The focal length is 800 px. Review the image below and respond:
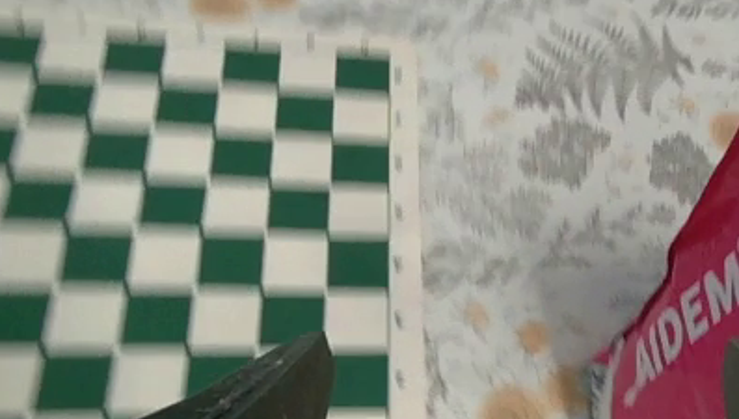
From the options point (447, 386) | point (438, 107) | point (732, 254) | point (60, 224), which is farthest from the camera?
point (438, 107)

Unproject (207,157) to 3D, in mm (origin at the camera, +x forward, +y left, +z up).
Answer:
(537, 98, 32)

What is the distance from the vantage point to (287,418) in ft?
0.418

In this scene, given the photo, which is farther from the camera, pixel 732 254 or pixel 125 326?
pixel 125 326

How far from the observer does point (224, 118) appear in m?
0.553

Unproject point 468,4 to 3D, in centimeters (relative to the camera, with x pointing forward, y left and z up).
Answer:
(61.8, -7.7, 15.7)

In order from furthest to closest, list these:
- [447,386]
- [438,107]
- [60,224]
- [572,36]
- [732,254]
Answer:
[572,36] > [438,107] > [60,224] > [447,386] > [732,254]

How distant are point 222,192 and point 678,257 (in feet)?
0.946

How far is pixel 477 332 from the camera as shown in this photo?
19.09 inches

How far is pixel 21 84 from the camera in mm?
558

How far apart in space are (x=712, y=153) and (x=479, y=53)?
0.618 ft

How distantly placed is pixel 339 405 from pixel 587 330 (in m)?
0.159

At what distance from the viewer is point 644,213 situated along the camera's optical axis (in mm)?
533

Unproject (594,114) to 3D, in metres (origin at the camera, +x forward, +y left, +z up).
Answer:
(0.574, -0.165, 0.070)

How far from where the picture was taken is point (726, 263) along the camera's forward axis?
0.315 metres

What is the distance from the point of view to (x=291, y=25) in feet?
1.956

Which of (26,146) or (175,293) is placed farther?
(26,146)

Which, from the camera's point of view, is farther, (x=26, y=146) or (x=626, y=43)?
(x=626, y=43)

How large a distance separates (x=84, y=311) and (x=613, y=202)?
333 mm

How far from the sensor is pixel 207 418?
105 mm

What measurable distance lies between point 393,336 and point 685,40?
0.347 m

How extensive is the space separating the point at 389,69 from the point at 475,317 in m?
0.195

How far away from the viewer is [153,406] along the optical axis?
45.7cm
